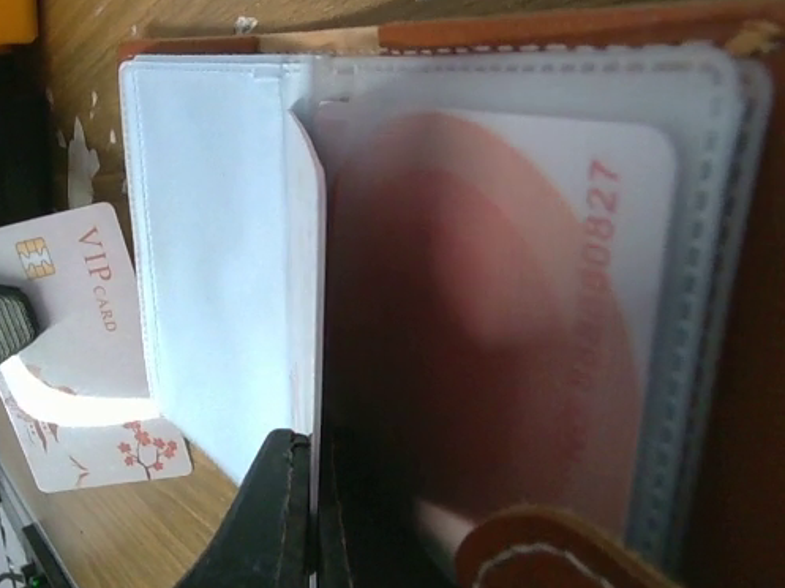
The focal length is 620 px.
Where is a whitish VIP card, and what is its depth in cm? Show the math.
Pixel: (75, 394)
Endpoints: (24, 223), (102, 484)
Span in the image = sqrt((102 - 24)**2 + (484 - 223)**2) = 272 px
Actual span ~ 8.2 cm
Depth = focal length * actual span / span in the image = 620 * 8.2 / 272 = 18.7 cm
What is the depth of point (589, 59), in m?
0.063
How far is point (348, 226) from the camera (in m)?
0.095
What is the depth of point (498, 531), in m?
0.080
